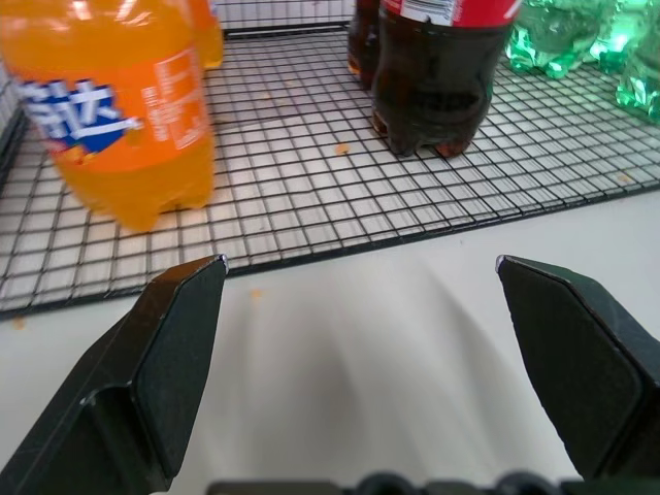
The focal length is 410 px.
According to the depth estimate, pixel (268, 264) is 17.1 centimeters from the camera.
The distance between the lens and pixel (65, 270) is 16.2 centimeters.
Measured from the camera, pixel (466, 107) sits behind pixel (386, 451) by 7.2 centimeters.
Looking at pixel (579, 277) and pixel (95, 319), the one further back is pixel (95, 319).
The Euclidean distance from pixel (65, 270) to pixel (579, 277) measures 17.6 centimeters.
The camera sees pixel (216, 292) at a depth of 10.0 centimeters.
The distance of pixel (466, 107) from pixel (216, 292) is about 15.4 centimeters.
